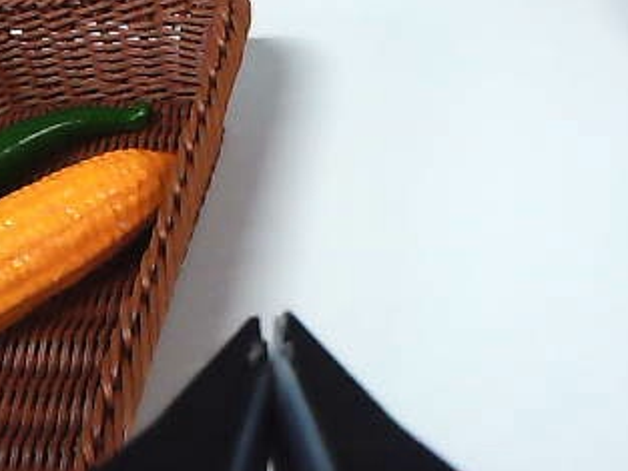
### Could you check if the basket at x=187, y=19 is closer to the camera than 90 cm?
yes

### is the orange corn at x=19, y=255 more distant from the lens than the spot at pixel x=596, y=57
no

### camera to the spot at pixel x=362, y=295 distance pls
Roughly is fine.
about 37 cm

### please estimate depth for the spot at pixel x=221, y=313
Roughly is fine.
about 38 cm

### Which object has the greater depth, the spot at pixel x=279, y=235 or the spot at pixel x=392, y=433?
the spot at pixel x=279, y=235

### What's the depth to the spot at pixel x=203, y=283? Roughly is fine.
about 39 cm

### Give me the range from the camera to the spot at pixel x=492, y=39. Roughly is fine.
about 45 cm

